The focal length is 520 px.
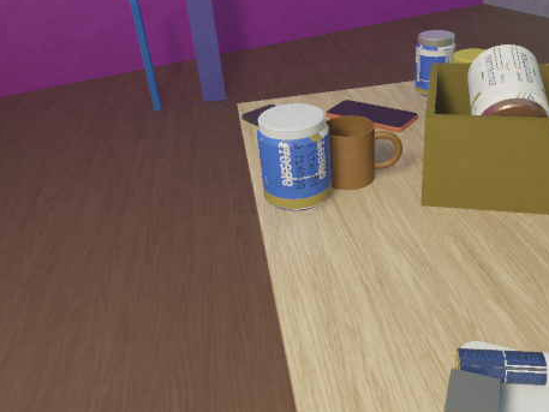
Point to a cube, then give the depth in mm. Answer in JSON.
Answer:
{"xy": [471, 410], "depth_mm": 299}

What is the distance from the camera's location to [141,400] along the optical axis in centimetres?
120.8

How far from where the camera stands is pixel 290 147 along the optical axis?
60.9 cm

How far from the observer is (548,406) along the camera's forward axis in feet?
1.072

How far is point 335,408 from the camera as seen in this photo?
0.419 metres

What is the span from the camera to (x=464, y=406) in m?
0.302

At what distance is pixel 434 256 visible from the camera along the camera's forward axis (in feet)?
1.839

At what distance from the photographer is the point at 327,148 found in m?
0.639

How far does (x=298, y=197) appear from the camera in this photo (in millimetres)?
646

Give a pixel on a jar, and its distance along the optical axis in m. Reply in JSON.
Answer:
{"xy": [294, 156], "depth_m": 0.616}
